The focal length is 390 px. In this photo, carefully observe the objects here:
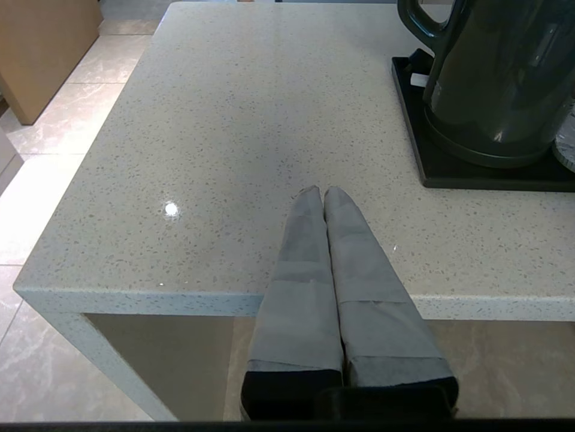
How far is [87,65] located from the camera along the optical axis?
91.97 inches

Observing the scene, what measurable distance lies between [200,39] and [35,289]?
17.72 inches

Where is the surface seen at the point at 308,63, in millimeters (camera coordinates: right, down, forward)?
(29, -216, 554)

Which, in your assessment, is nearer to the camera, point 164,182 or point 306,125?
point 164,182

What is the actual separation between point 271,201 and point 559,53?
0.897ft

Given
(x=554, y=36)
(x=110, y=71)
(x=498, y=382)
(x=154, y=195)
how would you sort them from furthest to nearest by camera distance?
1. (x=110, y=71)
2. (x=498, y=382)
3. (x=154, y=195)
4. (x=554, y=36)

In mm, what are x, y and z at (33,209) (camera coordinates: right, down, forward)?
(-1042, -29, 1578)

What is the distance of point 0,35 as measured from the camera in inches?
62.48

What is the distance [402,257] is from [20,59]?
202.9 cm

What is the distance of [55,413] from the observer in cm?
106.6

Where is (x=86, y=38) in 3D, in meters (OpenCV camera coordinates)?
(-1.166, -1.025, 2.242)

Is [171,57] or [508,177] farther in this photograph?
[171,57]

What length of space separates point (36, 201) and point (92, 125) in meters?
0.529

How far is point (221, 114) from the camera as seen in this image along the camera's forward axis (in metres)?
0.473

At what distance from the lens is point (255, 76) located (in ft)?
1.747

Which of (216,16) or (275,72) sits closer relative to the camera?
(275,72)

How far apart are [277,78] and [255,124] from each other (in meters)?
0.106

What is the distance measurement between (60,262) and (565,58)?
45.9cm

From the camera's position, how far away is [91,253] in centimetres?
34.0

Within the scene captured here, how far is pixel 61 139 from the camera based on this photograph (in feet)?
6.168

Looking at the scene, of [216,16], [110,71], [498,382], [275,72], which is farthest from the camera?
[110,71]

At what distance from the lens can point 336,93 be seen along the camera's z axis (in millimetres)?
502

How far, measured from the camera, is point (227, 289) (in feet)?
1.038
